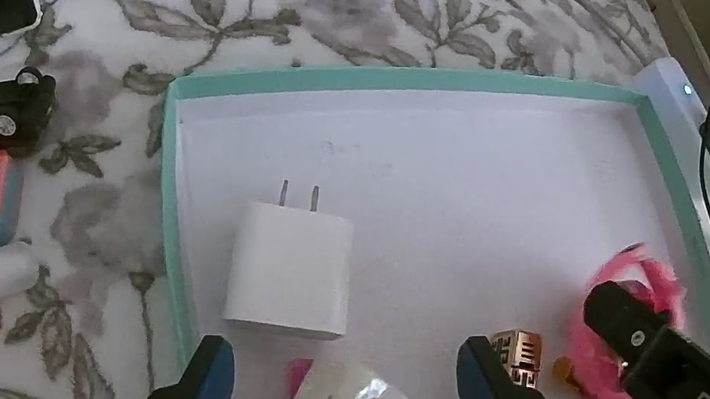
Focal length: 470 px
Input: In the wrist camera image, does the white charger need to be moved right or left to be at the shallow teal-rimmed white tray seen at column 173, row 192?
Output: left
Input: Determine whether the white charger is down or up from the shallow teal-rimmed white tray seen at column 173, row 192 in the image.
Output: down
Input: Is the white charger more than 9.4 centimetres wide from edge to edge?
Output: no
